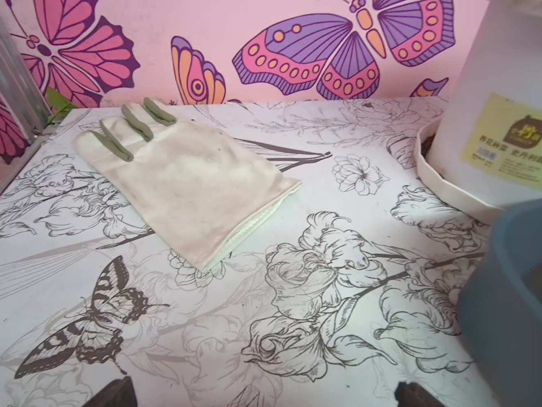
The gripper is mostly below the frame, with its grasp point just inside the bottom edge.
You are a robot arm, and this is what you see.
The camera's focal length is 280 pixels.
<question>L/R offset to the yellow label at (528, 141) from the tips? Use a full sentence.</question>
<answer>The side-to-side move that centers the gripper on the yellow label at (528, 141) is 18.2 centimetres to the right.</answer>
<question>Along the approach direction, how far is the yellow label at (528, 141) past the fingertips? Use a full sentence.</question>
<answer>Looking down the gripper's axis, the fingertips are behind the yellow label at (528, 141) by 13.7 centimetres.</answer>
